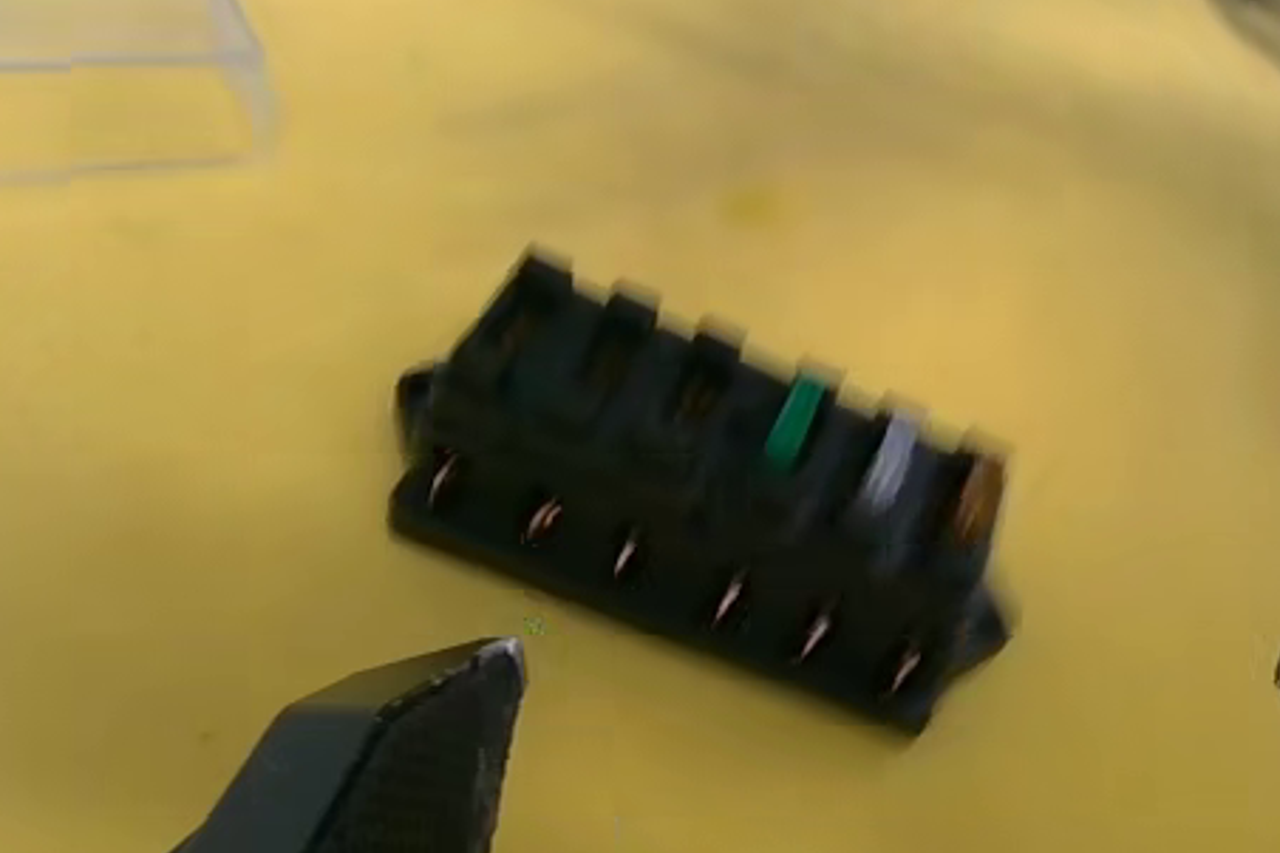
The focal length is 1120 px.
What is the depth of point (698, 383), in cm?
17.5
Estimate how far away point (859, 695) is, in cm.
17.3
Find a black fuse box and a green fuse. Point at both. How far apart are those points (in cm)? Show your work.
Black fuse box: at (604, 454), depth ~ 16.3 cm
Green fuse: at (800, 412), depth ~ 17.2 cm
Offset across the image ~ 3.0 cm
Depth offset = 17.2 - 16.3 = 0.9 cm
Straight-line distance = sqrt(offset across the image**2 + depth offset**2) = sqrt(3.0**2 + 0.9**2) = 3.1 cm
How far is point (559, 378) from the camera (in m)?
0.165
